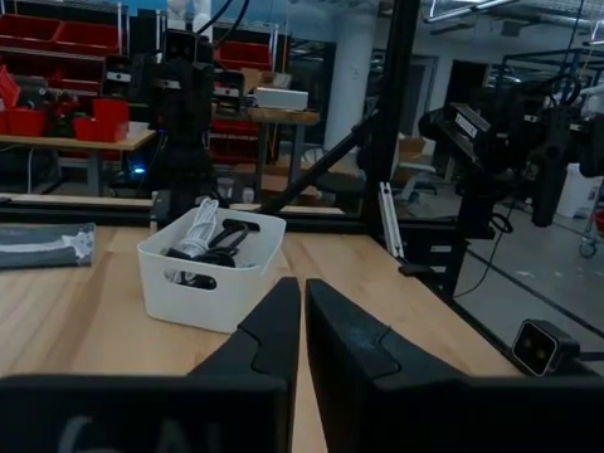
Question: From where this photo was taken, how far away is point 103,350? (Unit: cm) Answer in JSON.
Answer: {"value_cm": 38.1}

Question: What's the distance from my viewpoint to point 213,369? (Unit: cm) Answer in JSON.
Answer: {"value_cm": 6.0}

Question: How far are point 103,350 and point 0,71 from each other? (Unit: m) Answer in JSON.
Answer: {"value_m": 2.540}

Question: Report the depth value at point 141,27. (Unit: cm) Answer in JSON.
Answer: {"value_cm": 343.0}

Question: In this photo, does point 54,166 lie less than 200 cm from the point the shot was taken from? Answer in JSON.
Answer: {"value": false}

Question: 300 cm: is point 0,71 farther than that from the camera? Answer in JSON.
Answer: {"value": false}

